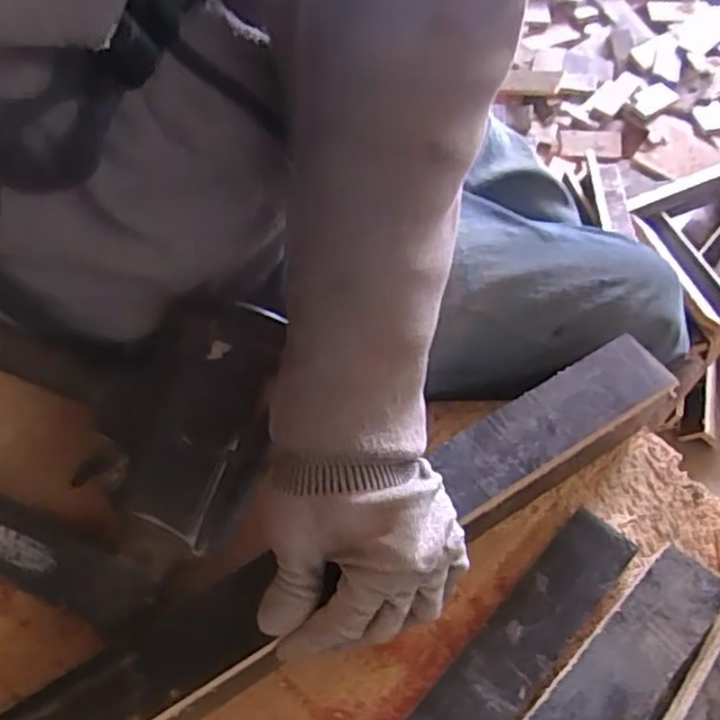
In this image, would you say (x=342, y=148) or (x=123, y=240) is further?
(x=123, y=240)

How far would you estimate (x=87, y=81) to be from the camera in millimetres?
360

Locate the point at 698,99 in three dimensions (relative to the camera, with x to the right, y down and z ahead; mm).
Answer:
(762, -555, 1726)

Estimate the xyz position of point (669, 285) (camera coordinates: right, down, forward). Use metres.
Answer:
(0.233, -0.049, 0.548)

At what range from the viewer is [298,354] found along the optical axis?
0.350 meters

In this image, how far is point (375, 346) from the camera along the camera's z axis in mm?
347

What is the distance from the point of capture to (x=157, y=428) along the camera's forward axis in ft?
1.308

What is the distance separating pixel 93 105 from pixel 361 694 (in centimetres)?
35.2

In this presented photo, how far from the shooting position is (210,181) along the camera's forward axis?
391 mm

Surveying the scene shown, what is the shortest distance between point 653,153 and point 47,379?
4.926 feet

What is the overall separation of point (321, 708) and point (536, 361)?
284 millimetres

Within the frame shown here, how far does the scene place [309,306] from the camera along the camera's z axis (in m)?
0.348

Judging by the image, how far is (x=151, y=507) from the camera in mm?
387

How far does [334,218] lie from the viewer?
345 mm

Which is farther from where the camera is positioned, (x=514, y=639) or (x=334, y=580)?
(x=514, y=639)

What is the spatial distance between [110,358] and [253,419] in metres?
0.114

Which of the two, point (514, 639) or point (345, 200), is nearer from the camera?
point (345, 200)

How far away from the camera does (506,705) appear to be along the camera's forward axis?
1.278 ft

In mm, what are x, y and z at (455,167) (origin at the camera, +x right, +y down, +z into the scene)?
(44, -84, 350)

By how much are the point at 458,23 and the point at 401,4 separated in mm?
26

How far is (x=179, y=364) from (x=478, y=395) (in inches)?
8.66
